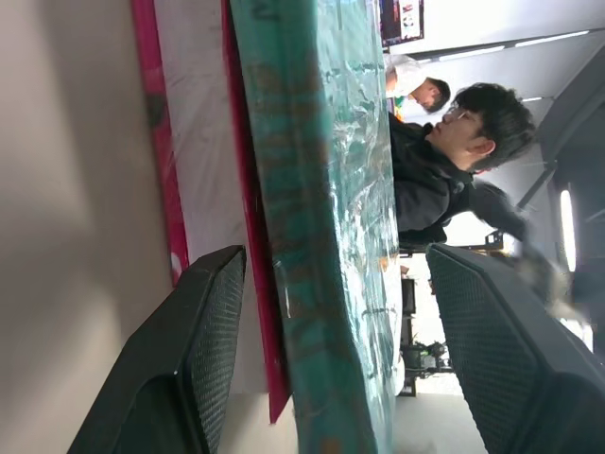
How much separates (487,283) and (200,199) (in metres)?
0.08

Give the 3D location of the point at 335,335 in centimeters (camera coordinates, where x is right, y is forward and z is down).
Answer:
(0.8, 9.7, 2.8)

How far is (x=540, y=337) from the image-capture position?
61 mm

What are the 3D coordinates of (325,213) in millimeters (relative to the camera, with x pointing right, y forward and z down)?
(6, 95, -4)

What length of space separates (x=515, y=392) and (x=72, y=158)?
0.11 metres

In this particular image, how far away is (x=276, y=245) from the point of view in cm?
9.7

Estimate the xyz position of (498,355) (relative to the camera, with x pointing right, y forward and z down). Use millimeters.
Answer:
(35, 67, 23)

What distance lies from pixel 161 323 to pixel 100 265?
4.6 cm

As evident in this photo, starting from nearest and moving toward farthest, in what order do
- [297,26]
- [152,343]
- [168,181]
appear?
1. [152,343]
2. [297,26]
3. [168,181]

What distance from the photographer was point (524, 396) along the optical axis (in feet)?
0.20

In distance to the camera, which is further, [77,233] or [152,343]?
[77,233]

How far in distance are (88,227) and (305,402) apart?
0.246ft

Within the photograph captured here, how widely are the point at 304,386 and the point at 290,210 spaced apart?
48mm

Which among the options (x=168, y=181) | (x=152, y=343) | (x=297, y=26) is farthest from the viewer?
(x=168, y=181)

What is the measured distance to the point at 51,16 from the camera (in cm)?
9.1

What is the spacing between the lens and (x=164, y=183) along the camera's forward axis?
0.402ft

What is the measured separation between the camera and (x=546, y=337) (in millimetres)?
61

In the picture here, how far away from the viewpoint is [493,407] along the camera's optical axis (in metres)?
0.07

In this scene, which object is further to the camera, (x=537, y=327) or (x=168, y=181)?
(x=168, y=181)

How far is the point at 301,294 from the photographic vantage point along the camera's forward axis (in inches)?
3.85

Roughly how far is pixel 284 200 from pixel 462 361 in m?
0.06

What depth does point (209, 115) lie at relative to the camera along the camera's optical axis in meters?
0.11
